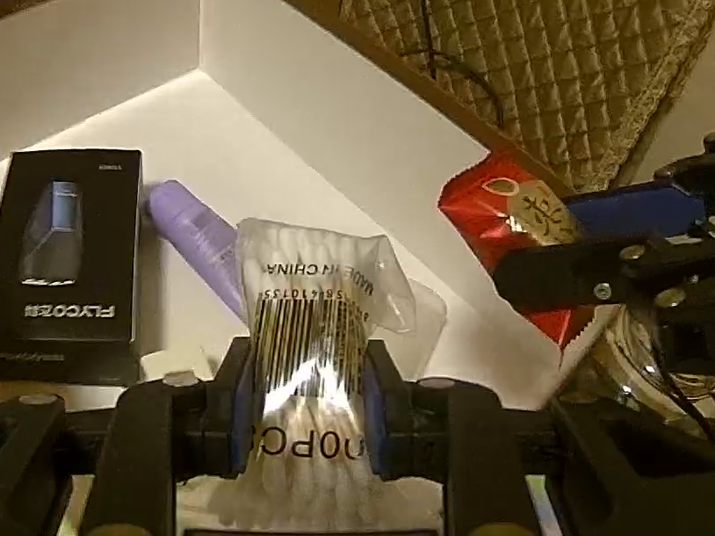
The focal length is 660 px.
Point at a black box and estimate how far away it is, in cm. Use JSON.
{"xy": [60, 250], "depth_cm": 31.6}
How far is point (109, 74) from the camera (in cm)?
43.3
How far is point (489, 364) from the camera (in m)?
0.351
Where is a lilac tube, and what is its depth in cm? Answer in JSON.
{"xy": [198, 241], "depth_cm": 36.3}
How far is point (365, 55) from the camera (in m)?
0.353
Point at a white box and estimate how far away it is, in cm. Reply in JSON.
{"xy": [114, 47], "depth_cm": 42.1}
